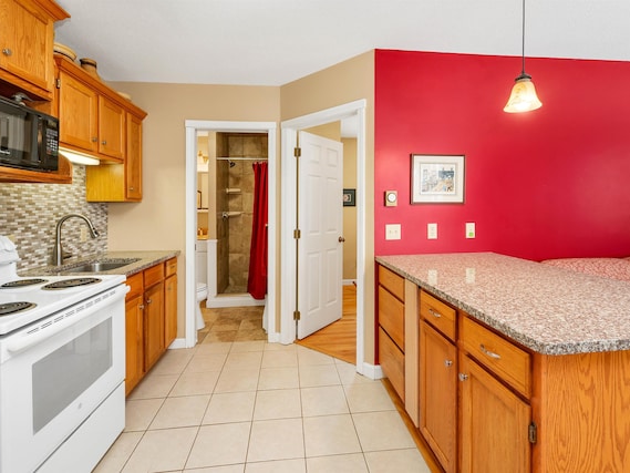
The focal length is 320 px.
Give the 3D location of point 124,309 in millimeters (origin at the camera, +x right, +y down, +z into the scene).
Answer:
(-1099, 423, 1890)

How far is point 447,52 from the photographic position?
241 centimetres

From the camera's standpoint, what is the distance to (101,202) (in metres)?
2.77

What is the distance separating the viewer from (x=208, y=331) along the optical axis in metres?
3.38

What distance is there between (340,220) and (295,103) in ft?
4.31

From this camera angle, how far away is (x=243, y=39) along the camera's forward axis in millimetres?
2267

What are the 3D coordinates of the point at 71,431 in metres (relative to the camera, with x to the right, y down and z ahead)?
(-1.03, 0.83, 1.39)

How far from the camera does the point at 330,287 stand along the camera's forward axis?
351 centimetres

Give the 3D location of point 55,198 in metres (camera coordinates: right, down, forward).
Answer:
(-1.84, -0.27, 2.33)

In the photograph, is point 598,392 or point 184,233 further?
point 184,233

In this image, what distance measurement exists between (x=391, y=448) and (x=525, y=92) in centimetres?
196

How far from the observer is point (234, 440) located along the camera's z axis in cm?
177

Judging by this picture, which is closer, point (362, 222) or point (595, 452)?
point (595, 452)

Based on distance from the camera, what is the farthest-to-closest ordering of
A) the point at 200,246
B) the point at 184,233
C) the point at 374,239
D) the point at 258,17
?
1. the point at 200,246
2. the point at 184,233
3. the point at 374,239
4. the point at 258,17

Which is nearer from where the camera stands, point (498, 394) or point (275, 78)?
point (498, 394)

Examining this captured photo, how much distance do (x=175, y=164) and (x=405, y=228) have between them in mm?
2129

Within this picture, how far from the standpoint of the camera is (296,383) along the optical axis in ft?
7.71

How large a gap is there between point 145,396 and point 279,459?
1130 mm

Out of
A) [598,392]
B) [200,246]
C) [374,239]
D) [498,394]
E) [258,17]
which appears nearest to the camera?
[598,392]

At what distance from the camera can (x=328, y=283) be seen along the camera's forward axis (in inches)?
136

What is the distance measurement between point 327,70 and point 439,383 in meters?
2.40

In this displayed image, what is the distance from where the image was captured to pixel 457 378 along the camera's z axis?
1.29m

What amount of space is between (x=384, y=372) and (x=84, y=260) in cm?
238
